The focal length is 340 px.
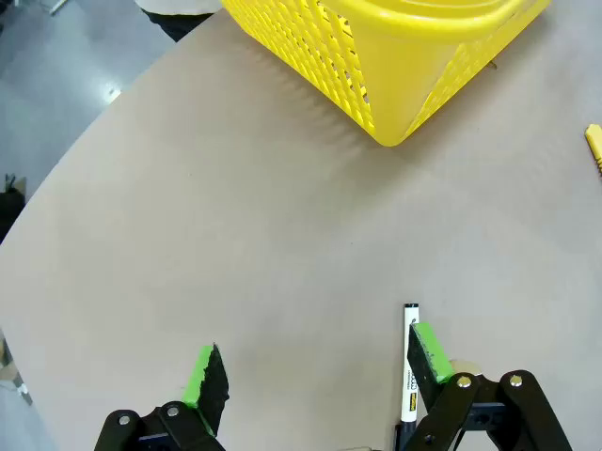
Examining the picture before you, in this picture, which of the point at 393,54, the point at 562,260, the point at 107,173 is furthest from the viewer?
the point at 107,173

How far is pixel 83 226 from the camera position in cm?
28.9

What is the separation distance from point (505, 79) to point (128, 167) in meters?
0.35

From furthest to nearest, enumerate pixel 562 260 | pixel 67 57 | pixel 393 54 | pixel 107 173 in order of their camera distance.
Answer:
pixel 67 57 > pixel 107 173 > pixel 562 260 > pixel 393 54

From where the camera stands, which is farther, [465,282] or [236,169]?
[236,169]

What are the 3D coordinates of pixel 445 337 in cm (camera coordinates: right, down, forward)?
(10.6, 7.9, 22.4)

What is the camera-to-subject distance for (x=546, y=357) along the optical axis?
205mm

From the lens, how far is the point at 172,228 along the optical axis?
0.888ft

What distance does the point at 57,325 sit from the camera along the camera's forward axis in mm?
280

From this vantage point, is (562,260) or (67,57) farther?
(67,57)

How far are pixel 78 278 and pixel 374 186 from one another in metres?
0.29

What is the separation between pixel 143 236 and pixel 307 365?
0.17 meters

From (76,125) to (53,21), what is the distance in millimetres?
1293

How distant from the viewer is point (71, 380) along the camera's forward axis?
269 millimetres

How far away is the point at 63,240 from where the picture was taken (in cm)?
29.2

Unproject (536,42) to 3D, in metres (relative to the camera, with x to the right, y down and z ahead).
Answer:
(0.235, -0.185, 0.241)

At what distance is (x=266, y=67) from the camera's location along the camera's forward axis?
278 mm

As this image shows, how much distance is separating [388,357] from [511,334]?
0.322 feet

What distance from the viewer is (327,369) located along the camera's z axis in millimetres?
234

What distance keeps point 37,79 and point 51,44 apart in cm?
29.7

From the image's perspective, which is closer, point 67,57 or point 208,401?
point 208,401

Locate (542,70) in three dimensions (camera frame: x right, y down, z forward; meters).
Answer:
(0.228, -0.149, 0.236)

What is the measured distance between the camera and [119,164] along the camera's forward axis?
0.29m
